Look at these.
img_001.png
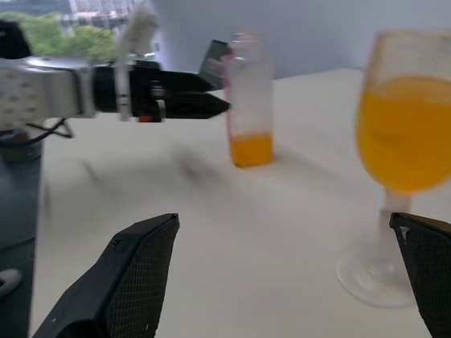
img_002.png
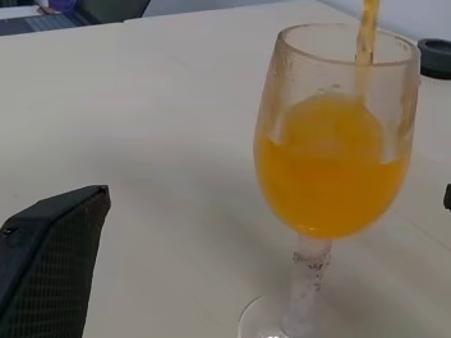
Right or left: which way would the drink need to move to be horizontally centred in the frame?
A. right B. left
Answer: B
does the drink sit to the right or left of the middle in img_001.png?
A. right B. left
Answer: A
